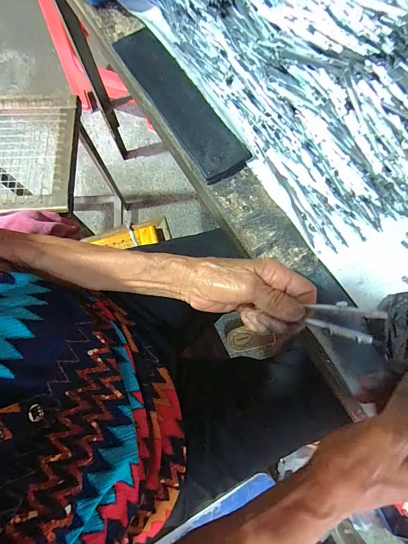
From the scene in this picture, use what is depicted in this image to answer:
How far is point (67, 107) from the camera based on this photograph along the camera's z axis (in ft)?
1.829

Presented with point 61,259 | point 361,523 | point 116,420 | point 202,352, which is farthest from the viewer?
point 361,523

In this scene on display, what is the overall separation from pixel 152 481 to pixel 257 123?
1.275ft

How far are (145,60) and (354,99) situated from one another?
24.2 centimetres

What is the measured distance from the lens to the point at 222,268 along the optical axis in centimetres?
23.9

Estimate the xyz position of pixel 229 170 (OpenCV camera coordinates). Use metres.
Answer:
(0.027, -0.109, 0.315)

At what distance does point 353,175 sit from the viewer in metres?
0.299

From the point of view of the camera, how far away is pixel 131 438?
0.242 meters

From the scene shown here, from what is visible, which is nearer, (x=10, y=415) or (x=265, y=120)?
(x=10, y=415)

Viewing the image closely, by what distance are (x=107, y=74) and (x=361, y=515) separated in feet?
5.109

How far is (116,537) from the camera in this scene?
0.224 metres

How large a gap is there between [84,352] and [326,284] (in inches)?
9.37

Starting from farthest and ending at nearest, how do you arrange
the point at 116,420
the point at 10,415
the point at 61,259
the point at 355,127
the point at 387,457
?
the point at 355,127 > the point at 61,259 > the point at 116,420 > the point at 10,415 > the point at 387,457

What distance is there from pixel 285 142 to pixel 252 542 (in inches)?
13.95

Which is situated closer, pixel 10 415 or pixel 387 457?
pixel 387 457

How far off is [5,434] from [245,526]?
0.594 feet

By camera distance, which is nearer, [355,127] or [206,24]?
[355,127]

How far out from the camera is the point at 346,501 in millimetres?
178

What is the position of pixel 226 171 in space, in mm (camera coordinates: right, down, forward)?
(24, -108, 313)

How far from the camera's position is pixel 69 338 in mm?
254

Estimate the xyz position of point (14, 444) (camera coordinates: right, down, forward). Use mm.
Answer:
(-121, 111, 186)

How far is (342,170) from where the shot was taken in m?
0.301

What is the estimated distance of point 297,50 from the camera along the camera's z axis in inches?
12.67
